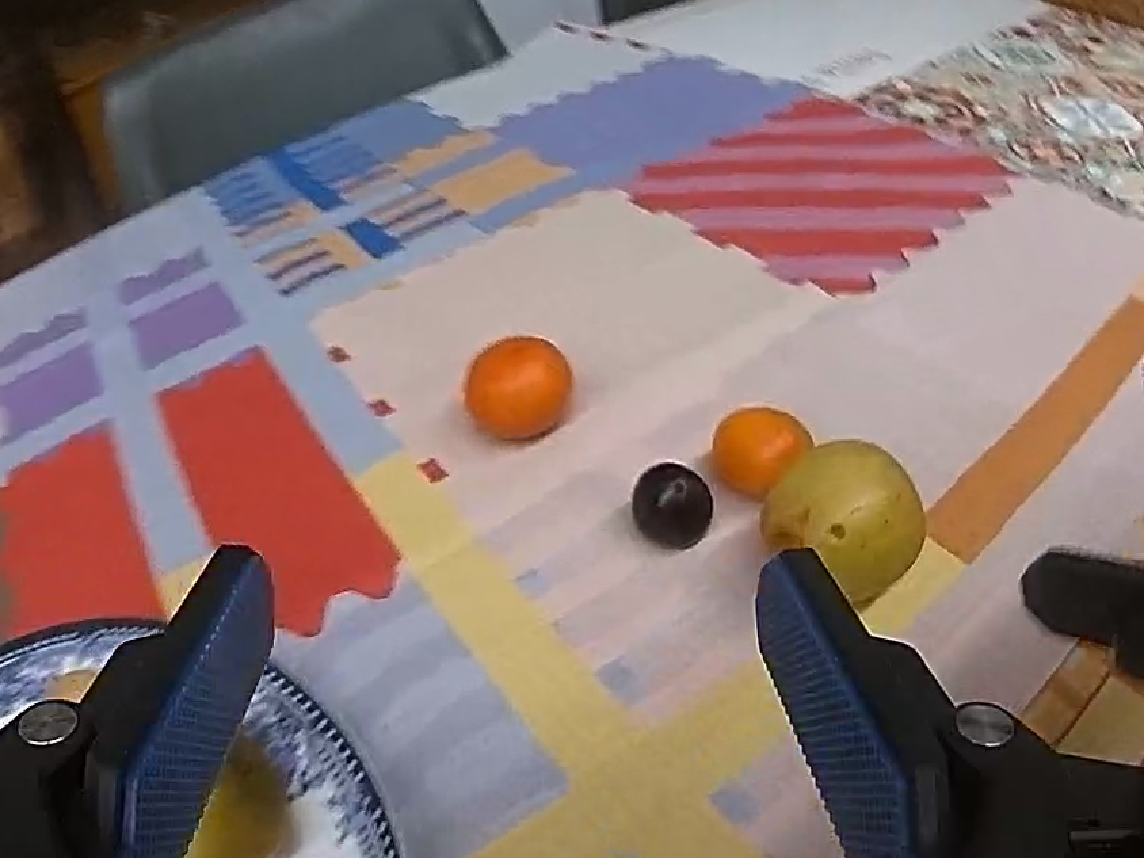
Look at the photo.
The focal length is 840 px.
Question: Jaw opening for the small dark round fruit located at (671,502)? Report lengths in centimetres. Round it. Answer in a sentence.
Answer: That'd be about 3 cm.

